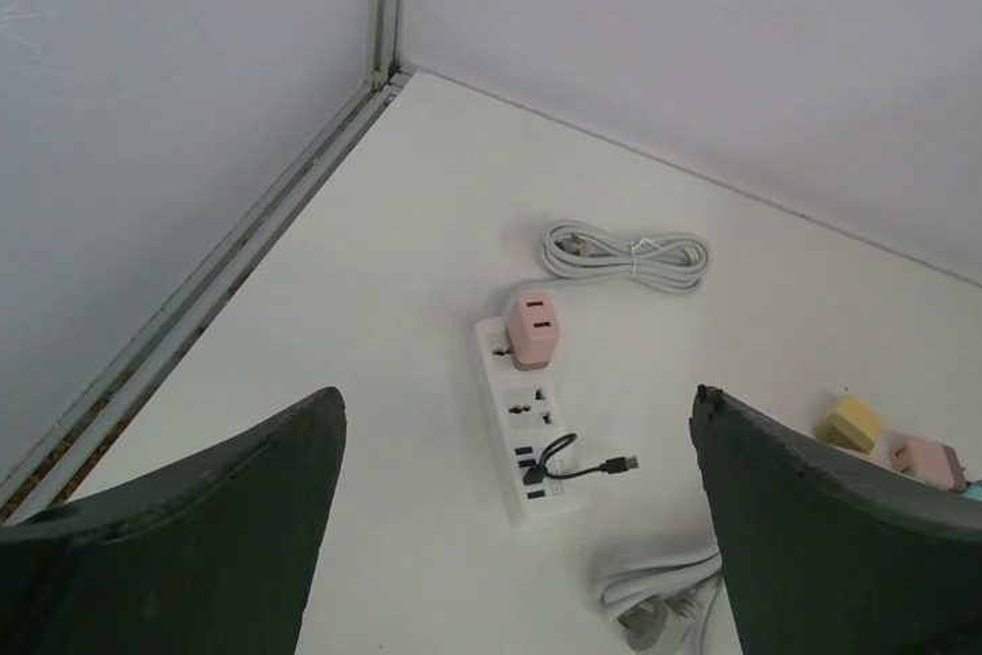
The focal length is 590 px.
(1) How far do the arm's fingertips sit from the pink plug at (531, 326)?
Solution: 26.2 centimeters
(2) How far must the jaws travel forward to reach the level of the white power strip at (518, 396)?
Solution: 15.3 centimeters
